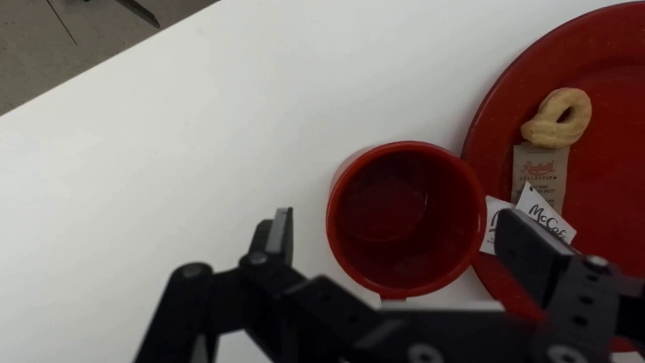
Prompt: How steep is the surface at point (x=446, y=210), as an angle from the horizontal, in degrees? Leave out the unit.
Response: 90

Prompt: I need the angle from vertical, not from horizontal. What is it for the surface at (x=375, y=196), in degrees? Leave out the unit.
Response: 89

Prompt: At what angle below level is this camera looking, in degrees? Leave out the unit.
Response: 82

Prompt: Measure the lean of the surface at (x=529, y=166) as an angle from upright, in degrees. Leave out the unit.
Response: 89

